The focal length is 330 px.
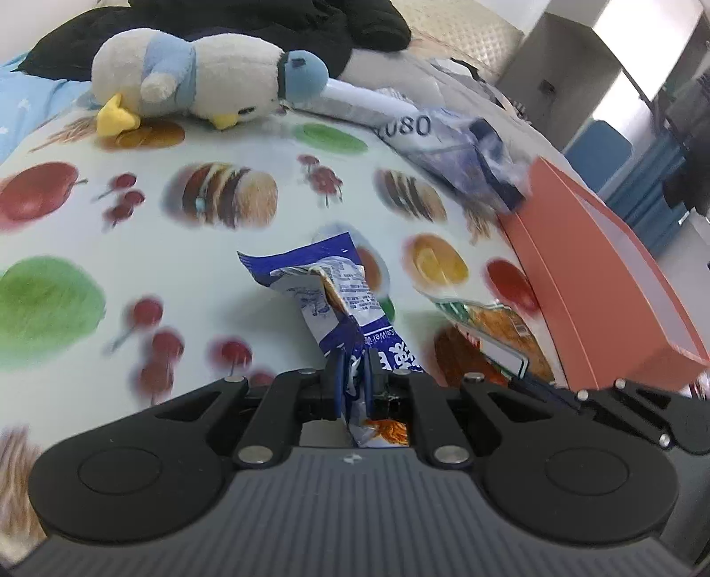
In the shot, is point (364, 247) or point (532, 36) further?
point (532, 36)

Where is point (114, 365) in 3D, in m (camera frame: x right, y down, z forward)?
(-0.124, 0.045, 0.134)

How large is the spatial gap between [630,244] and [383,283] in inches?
21.88

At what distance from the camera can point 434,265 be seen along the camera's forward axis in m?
0.32

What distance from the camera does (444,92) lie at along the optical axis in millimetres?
624

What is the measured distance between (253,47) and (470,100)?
63.4 centimetres

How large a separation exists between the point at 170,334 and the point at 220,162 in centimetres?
19.4

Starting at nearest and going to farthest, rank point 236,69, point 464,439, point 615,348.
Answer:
point 464,439 < point 615,348 < point 236,69

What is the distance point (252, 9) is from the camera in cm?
38.9

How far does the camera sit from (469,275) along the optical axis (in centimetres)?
33.1

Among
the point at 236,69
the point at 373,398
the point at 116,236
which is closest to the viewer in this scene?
the point at 373,398

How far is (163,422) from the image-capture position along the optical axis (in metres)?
0.06

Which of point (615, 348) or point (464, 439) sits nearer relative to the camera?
point (464, 439)

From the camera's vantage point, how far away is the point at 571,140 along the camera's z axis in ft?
5.04

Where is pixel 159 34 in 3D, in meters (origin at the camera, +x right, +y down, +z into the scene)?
(-0.191, -0.239, 0.214)

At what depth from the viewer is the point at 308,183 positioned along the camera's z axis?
319 mm

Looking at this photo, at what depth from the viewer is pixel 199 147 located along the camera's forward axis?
0.29 metres

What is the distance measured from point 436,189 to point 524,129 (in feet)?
2.44

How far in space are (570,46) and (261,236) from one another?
2.35m

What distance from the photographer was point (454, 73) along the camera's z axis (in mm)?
1043

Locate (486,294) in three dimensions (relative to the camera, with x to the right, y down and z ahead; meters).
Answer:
(0.136, 0.016, 0.321)

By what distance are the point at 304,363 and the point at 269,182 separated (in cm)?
18.3

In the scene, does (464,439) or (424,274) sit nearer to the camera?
(464,439)
